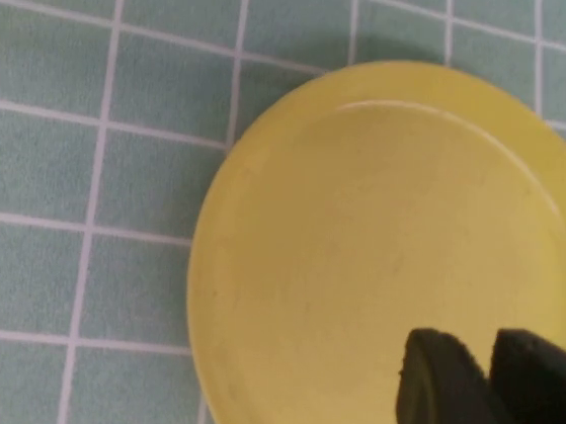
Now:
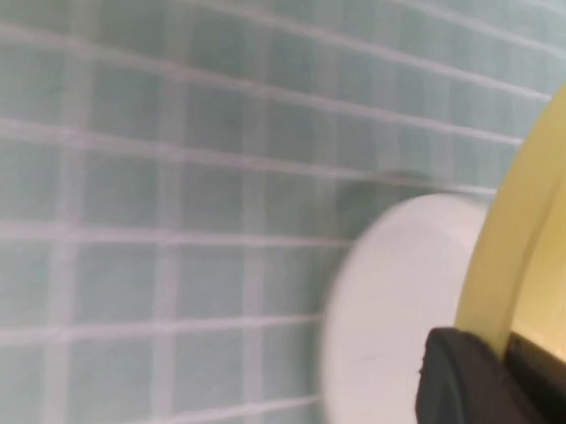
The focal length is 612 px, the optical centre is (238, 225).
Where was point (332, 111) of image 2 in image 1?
out of view
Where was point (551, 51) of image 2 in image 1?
out of view
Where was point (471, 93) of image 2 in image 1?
out of view
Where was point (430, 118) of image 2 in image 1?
out of view
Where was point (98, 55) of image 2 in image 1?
out of view
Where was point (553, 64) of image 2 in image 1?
out of view
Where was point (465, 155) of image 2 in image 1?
out of view
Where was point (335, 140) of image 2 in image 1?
out of view
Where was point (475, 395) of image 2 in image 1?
on the gripper
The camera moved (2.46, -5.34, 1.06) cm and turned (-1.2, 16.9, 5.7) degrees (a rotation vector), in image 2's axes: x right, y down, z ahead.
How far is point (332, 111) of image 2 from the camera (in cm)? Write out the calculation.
Match in image 1: out of view, so can't triangulate
Depth: about 32.0 cm
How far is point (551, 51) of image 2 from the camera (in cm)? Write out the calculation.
Match in image 1: out of view, so can't triangulate
Depth: about 42.4 cm
